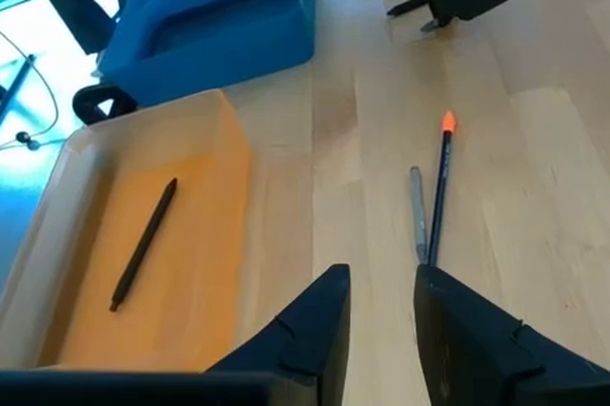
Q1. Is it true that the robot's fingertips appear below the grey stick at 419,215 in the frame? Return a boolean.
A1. True.

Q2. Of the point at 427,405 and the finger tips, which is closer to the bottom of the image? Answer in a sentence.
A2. The point at 427,405 is closer to the bottom edge than the finger tips.

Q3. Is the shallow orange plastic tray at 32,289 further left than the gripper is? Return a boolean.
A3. true

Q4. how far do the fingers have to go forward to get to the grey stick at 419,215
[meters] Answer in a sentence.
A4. The fingertips would draw even with the grey stick at 419,215 after a forward move of 0.245 m.

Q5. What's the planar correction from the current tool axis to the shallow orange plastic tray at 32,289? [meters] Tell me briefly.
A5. Move the gripper 0.285 m left and 0.145 m down.

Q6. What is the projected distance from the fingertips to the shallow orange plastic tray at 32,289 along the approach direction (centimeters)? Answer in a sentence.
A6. Projected onto the approach axis, the distance from the fingertips to the shallow orange plastic tray at 32,289 comes to 24.9 cm.

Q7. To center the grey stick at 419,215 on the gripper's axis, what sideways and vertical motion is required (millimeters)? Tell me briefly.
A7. Go 50 mm right and 73 mm down.

